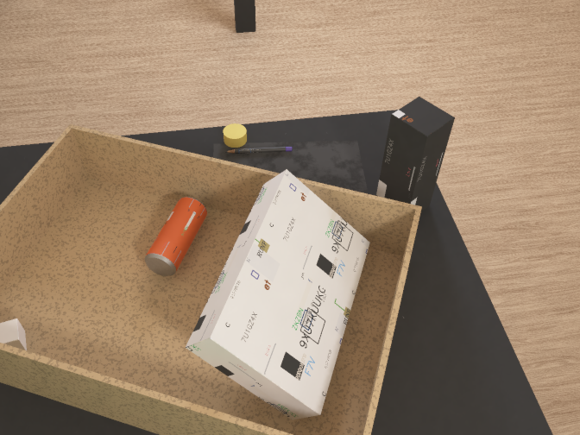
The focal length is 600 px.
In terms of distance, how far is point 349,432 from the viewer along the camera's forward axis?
79.0 cm

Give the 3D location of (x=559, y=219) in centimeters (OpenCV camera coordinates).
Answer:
(98.9, 0.8, 218.0)

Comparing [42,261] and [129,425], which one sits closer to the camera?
[129,425]

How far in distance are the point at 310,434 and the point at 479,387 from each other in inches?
9.84

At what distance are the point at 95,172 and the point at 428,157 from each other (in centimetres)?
58.5

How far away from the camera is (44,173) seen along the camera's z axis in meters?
0.961

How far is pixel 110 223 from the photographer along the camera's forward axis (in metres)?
1.022

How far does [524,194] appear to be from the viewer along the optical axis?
226.0 cm

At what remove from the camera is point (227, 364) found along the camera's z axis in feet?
2.411

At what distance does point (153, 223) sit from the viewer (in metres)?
1.023

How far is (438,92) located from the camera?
2668 millimetres

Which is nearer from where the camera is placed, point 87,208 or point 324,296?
point 324,296

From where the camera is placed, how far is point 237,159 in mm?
1135

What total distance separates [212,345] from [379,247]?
0.382 meters

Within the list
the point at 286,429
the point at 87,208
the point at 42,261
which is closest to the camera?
the point at 286,429

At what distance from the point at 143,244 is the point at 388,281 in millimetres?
407

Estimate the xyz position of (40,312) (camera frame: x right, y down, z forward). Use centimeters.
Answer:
(-37.6, 14.4, 90.3)

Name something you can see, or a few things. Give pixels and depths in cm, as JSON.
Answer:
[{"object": "cylinder", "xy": [235, 135], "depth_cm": 114.5}, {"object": "box", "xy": [414, 153], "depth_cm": 92.3}, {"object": "block", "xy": [9, 333], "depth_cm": 83.7}]
